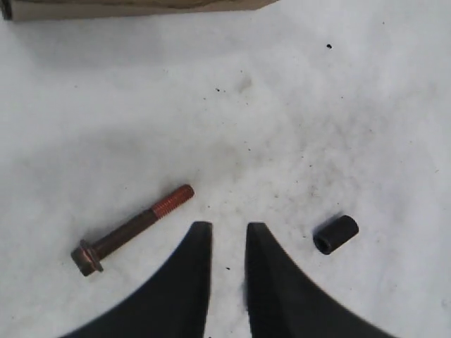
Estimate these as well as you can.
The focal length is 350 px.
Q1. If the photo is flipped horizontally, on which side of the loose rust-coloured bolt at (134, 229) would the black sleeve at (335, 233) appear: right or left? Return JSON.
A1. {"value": "left"}

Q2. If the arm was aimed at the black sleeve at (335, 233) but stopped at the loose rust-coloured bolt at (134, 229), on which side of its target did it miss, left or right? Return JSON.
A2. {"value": "left"}

